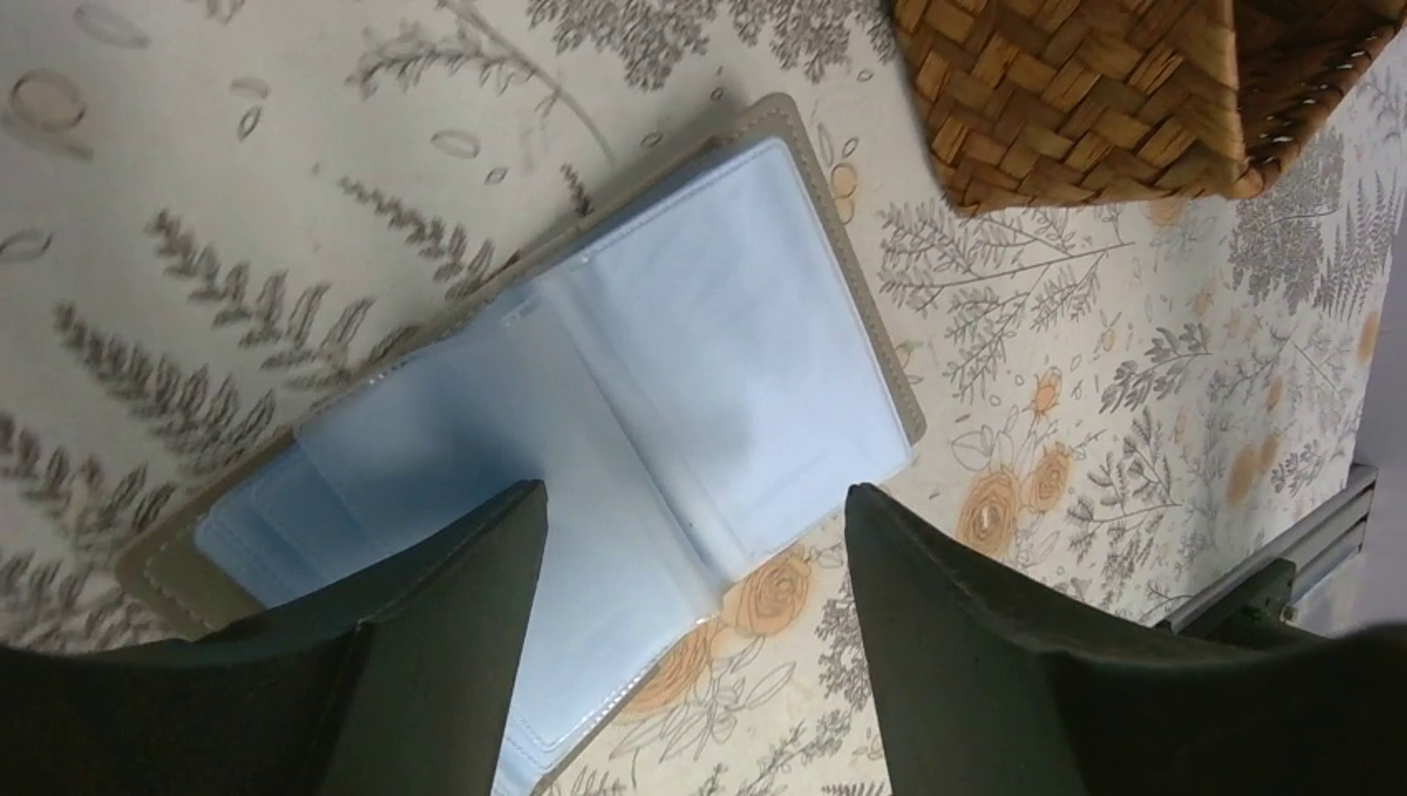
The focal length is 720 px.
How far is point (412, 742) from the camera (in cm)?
8.3
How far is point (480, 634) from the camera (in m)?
0.11
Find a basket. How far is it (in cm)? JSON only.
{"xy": [1100, 100], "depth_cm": 16.6}
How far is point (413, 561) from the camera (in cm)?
9.8
